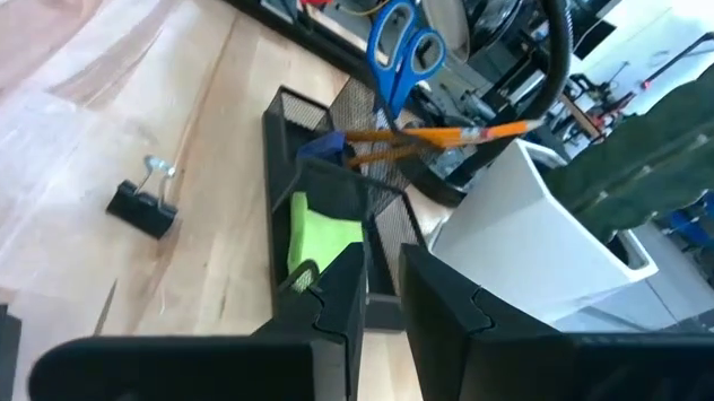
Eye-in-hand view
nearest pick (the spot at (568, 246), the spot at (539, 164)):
The spot at (568, 246).
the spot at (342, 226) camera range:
29.9 centimeters.
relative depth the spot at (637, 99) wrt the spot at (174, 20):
311.4 centimeters.
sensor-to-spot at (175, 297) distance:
19.6 centimeters.
